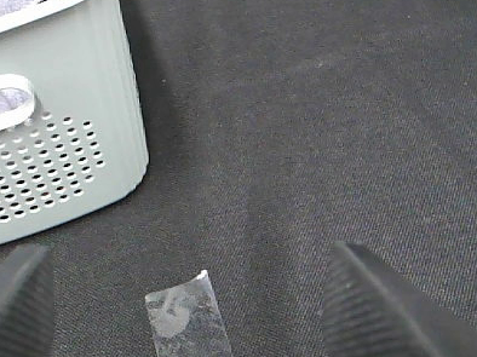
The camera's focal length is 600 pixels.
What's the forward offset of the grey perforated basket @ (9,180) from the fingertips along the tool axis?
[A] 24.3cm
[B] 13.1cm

A

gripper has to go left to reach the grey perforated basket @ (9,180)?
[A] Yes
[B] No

A

